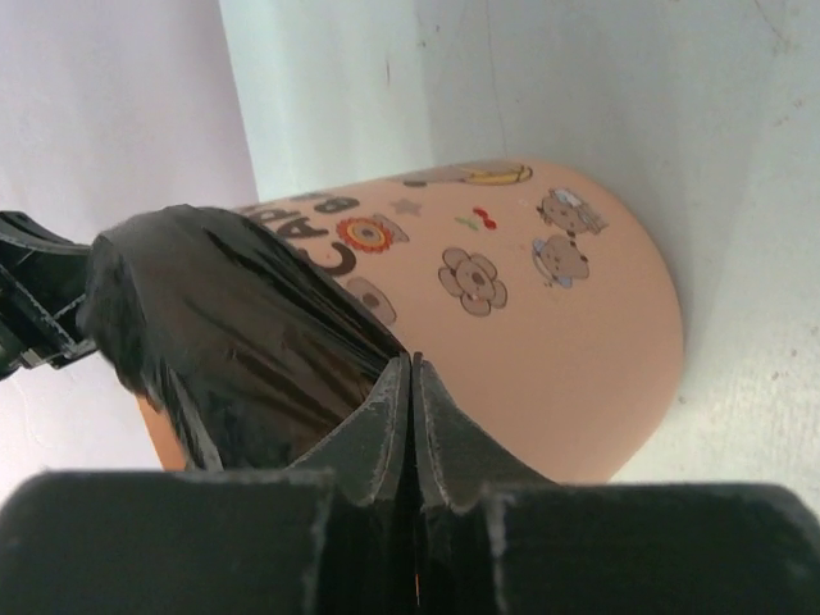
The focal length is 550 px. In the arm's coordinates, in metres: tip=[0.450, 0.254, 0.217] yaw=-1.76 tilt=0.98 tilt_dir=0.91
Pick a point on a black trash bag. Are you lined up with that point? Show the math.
Black trash bag: pixel (236, 338)
Going straight down, the gripper lands at: (755, 218)
Gap right in the image: about -0.063 m
Gap up in the image: about -0.012 m
Image right, in the arm's axes = (cos(yaw), sin(yaw)) = (cos(-1.76), sin(-1.76)) = (-0.188, -0.982)
Image up, in the arm's axes = (-sin(yaw), cos(yaw)) = (0.982, -0.188)
Move = gap right * image right + gap up * image up = -0.063 * (-0.188, -0.982) + (-0.012) * (0.982, -0.188) = (0.000, 0.064) m
Target = tip + move = (0.450, 0.254) + (0.000, 0.064) = (0.450, 0.318) m
Length of the move = sqrt(0.000^2 + 0.064^2) = 0.064 m
Lined up (within 0.02 m)? 0.064 >= 0.02, so no
